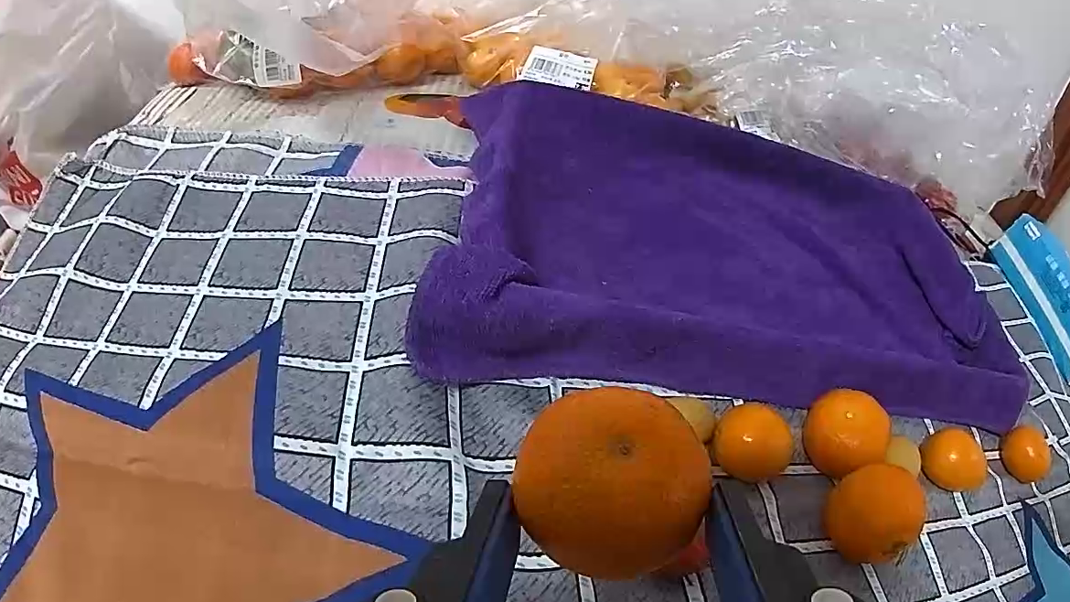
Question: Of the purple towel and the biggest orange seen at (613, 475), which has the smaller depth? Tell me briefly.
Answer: Closer: the biggest orange

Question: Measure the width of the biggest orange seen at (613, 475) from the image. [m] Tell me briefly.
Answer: I'd put it at 0.039 m.

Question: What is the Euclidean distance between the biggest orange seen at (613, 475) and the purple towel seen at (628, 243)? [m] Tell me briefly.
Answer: I'd say 0.214 m.

